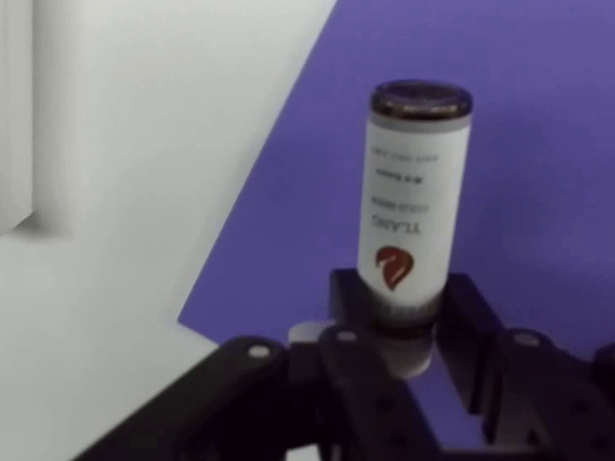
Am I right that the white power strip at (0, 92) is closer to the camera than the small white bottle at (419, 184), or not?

No.

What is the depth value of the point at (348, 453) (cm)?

Its depth is about 9.4 cm.

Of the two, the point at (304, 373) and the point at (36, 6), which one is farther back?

The point at (36, 6) is further away.

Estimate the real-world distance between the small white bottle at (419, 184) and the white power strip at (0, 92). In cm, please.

Somewhere around 16.6 cm.

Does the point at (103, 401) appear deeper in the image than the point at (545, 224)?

Yes.

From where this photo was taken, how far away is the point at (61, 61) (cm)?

About 23.6 cm from the camera.

